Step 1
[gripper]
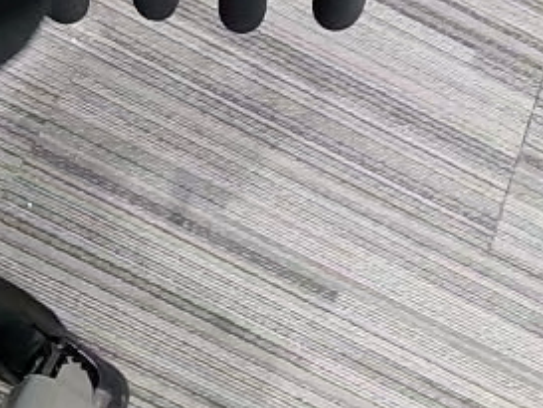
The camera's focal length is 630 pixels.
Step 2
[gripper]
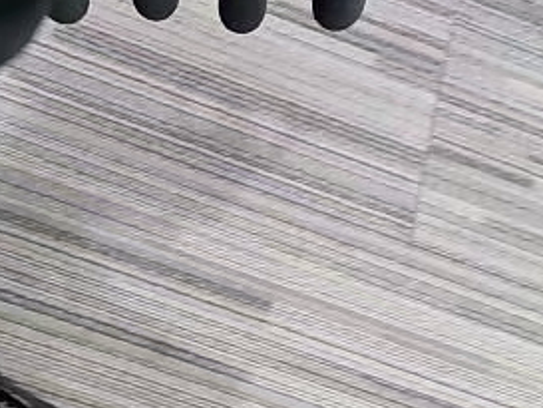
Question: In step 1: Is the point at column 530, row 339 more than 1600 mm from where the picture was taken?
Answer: Nope.

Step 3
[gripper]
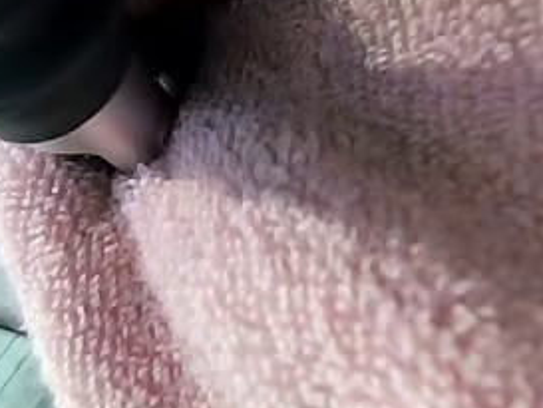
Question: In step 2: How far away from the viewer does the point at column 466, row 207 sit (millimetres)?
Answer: About 696 mm.

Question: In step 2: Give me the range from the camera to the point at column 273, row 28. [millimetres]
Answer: About 692 mm.

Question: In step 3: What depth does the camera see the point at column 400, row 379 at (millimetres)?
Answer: About 90 mm.

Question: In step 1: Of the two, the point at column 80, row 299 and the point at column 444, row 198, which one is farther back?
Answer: The point at column 444, row 198.

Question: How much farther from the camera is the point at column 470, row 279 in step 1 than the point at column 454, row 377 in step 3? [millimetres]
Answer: 560 mm.

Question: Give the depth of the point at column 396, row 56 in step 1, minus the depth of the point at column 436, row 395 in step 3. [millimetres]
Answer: 585 mm.

